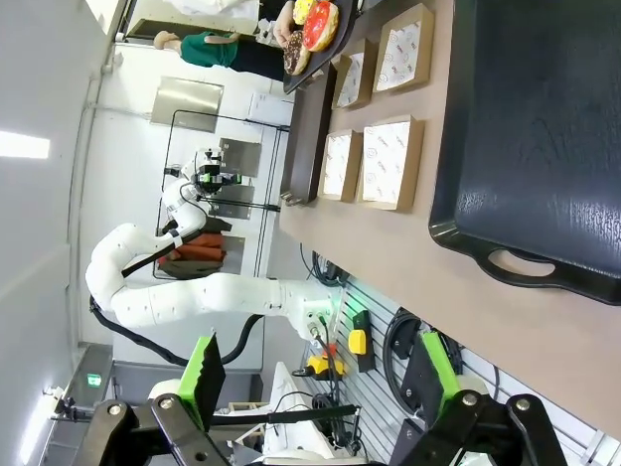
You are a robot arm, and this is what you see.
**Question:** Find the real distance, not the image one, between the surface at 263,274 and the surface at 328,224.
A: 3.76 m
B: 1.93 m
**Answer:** A

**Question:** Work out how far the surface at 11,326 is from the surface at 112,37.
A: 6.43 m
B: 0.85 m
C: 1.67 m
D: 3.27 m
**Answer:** D

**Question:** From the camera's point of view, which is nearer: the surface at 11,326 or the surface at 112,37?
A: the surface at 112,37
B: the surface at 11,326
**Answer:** B

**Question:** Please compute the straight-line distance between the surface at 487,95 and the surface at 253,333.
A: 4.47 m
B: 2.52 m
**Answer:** A

